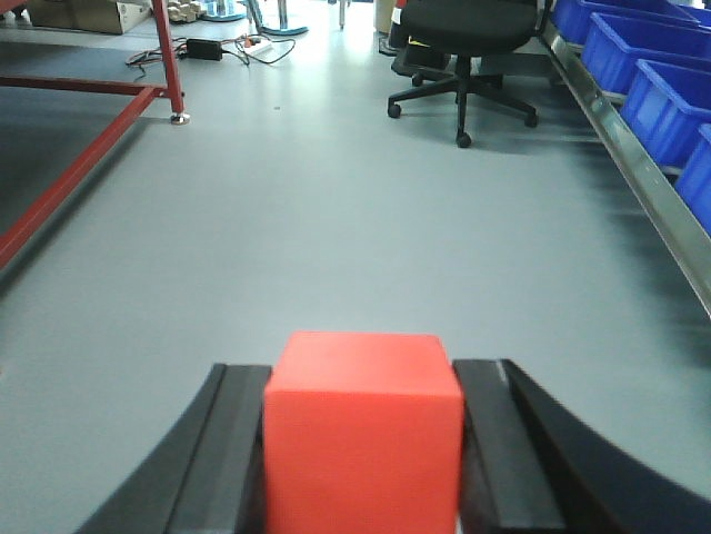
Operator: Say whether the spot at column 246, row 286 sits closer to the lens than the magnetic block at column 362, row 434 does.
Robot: no
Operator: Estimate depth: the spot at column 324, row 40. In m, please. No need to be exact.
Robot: 3.11 metres
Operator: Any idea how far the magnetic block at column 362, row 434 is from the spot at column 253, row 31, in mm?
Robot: 3444 millimetres
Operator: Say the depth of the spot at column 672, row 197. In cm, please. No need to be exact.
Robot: 130 centimetres
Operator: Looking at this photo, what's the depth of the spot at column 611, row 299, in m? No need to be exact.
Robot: 1.52 metres
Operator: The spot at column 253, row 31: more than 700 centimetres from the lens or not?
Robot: no
